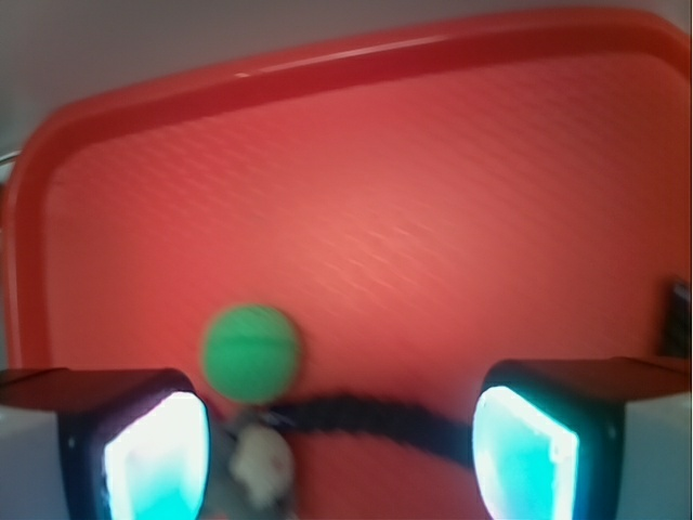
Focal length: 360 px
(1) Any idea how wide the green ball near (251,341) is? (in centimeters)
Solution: about 3.8 centimeters
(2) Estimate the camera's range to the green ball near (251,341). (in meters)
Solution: about 0.135 meters
